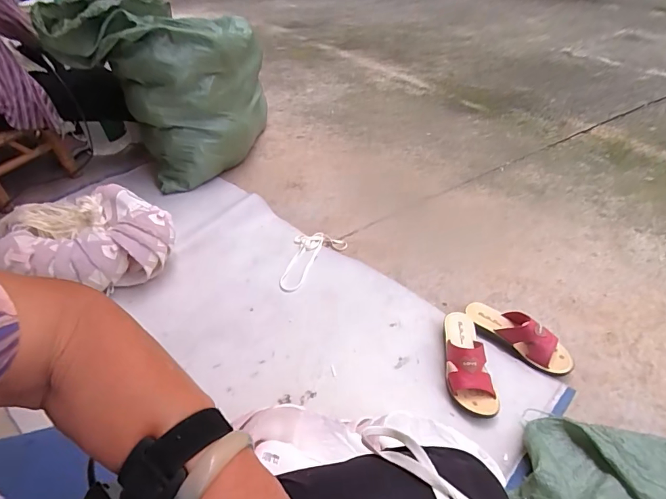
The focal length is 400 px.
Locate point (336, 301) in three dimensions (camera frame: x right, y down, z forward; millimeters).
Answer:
(7, 126, 968)

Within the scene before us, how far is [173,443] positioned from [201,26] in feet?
4.01

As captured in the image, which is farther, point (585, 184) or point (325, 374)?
point (585, 184)

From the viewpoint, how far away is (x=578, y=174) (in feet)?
4.47

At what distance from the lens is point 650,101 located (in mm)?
1785

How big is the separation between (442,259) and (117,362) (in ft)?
3.10

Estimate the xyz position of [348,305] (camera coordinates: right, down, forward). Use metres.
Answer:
(0.037, 0.136, 0.959)

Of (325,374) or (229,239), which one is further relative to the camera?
(229,239)

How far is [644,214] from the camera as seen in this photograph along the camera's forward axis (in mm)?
1181

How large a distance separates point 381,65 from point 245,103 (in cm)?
116.2

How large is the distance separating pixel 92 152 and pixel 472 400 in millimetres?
1607

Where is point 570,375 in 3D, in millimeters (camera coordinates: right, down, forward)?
(481, 255, 803)

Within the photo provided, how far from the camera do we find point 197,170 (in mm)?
1356

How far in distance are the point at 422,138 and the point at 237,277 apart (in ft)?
3.20

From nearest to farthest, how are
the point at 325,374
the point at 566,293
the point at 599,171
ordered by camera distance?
the point at 325,374
the point at 566,293
the point at 599,171

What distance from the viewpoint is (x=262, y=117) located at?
5.162 feet

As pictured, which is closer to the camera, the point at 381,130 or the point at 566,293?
the point at 566,293

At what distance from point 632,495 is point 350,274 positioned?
0.68m

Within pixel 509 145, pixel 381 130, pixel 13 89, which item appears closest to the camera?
pixel 13 89

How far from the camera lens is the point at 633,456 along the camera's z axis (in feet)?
2.19

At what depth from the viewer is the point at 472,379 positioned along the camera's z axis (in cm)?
74.9

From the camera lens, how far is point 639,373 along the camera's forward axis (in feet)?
2.63

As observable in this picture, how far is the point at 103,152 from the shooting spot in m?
1.58
